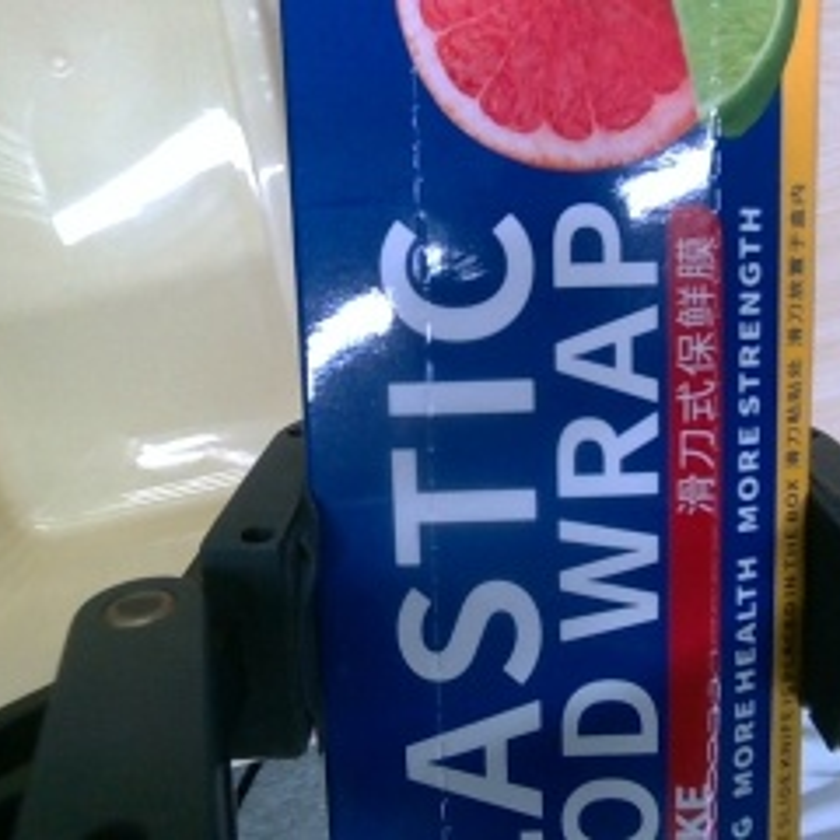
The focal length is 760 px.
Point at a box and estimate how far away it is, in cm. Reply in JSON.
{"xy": [554, 148], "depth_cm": 7.6}
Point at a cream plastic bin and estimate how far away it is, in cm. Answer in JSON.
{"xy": [12, 379], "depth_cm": 31.4}
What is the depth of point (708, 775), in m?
0.084
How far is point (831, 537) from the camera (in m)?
0.079
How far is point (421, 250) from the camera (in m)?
0.077
